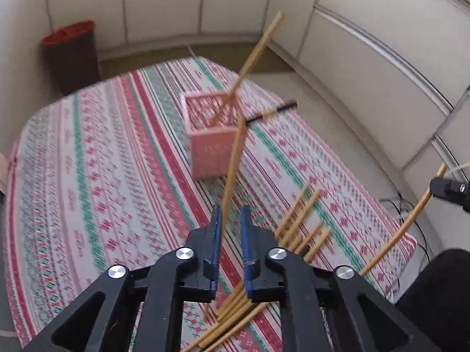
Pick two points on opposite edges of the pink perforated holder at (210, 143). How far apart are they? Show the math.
True size: about 11.8 cm
Edges: (211, 92), (222, 176)
Apparent size = sqrt((222 - 211)^2 + (176 - 92)^2) = 85 px
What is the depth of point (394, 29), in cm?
48.2
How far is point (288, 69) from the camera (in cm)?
110.9
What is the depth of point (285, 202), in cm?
30.7
